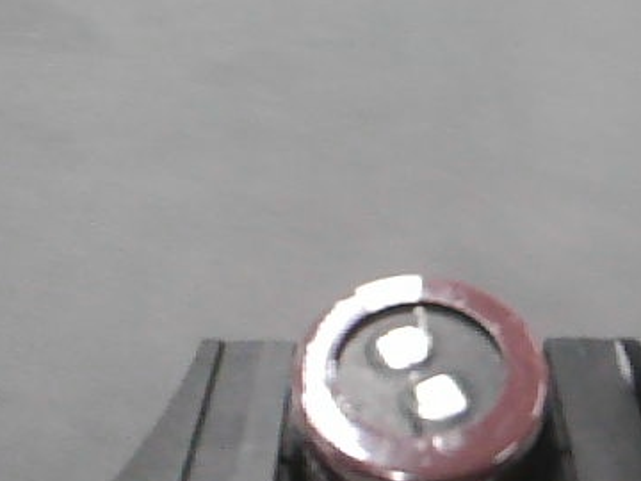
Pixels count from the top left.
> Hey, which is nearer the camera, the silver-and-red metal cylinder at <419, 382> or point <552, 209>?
the silver-and-red metal cylinder at <419, 382>
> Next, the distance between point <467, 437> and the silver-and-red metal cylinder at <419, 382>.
roughly 0.9cm
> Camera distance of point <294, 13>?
roughly 71.7cm
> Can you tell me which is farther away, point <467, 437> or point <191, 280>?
point <191, 280>
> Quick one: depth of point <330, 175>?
roughly 59.4cm
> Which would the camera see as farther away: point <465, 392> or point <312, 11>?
point <312, 11>
